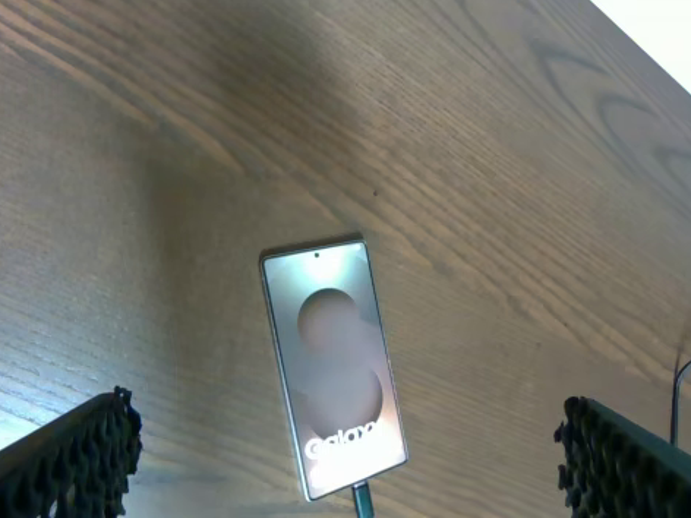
[INFO] physical length of the phone near (334,366): 16.0 cm
[INFO] the phone near (334,366) grasp width: 7.6 cm
